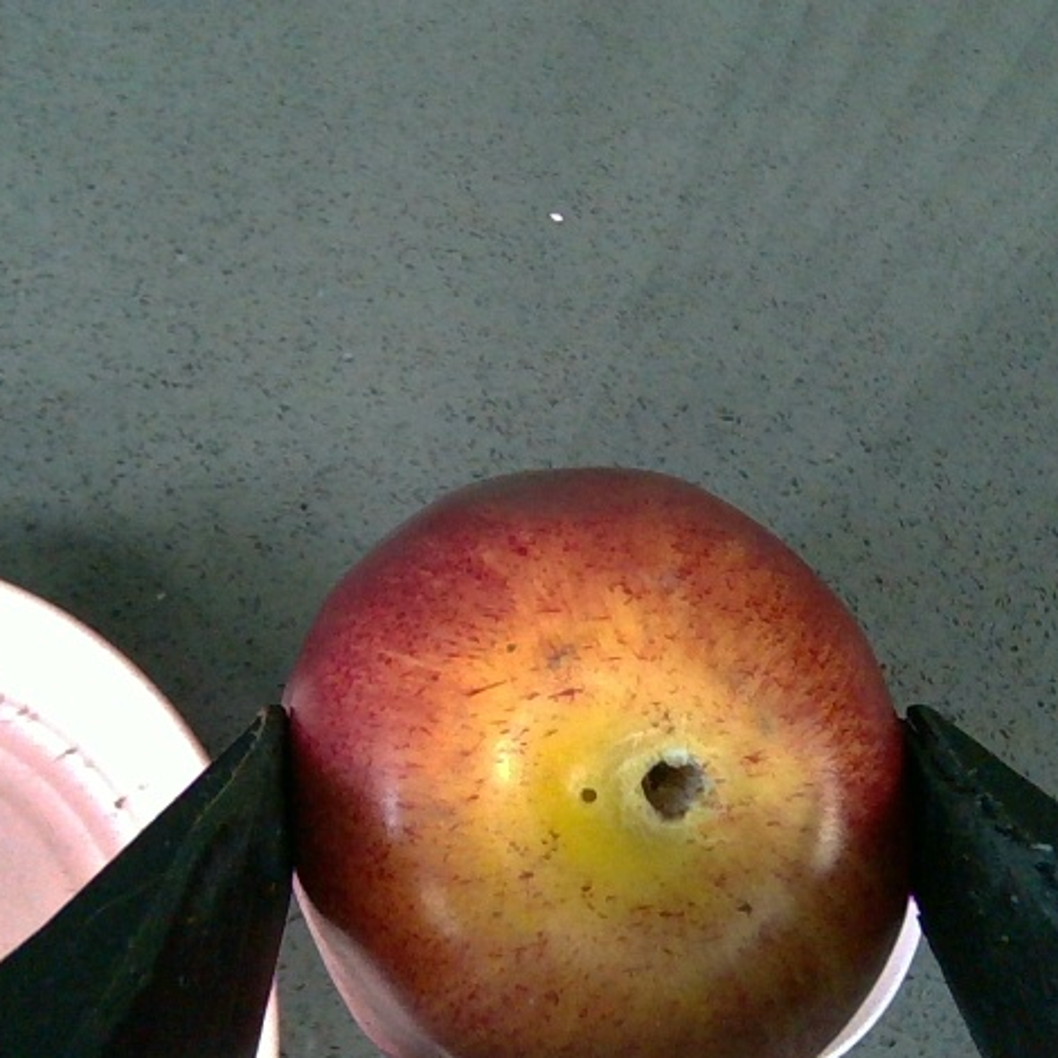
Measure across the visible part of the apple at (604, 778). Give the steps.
Real size: about 6.1 cm
Edges: (293, 794), (900, 763)
Apparent size = sqrt((900 - 293)^2 + (794 - 763)^2) = 608 px
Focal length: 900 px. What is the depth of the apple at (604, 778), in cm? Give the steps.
Depth = focal length * real size / apparent size = 900 * 6.1 / 608 = 9.0 cm
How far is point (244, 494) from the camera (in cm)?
26.1
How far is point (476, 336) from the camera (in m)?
0.31
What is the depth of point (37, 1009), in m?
0.06
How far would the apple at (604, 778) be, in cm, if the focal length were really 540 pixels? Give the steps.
Depth = focal length * real size / apparent size = 540 * 6.1 / 608 = 5.4 cm
